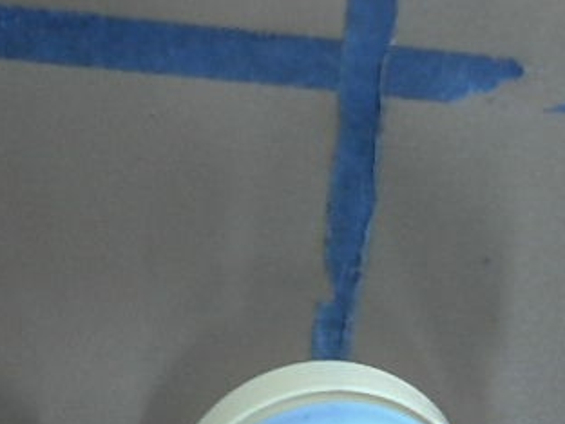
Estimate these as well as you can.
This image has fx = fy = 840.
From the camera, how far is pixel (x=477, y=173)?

171 millimeters

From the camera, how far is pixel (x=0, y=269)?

165 millimeters

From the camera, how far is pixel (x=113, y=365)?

170 millimeters

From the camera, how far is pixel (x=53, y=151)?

162 millimeters

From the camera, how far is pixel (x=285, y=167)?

167 millimeters

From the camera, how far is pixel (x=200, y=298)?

169 millimeters

